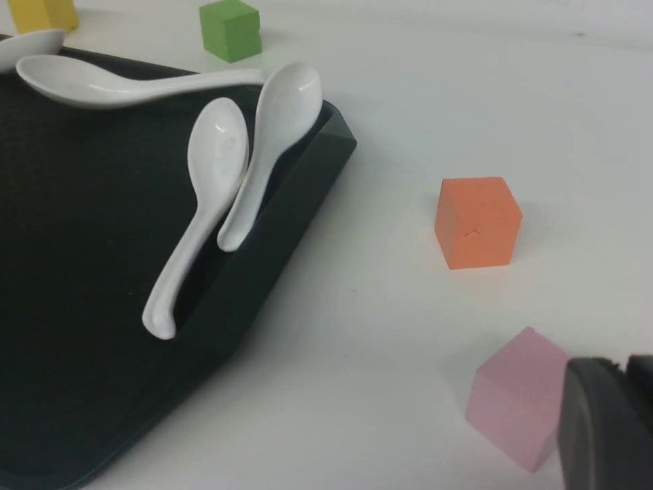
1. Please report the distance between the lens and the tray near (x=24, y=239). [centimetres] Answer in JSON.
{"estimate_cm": 33.6}
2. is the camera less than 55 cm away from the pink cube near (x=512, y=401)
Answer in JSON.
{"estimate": true}
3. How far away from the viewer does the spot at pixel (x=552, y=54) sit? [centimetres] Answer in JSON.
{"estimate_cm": 51.0}
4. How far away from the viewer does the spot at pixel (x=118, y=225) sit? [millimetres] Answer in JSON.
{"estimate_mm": 344}
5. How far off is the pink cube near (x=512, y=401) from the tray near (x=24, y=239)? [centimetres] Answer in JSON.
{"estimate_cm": 26.0}
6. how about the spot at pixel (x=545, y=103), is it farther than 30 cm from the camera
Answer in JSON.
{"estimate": true}
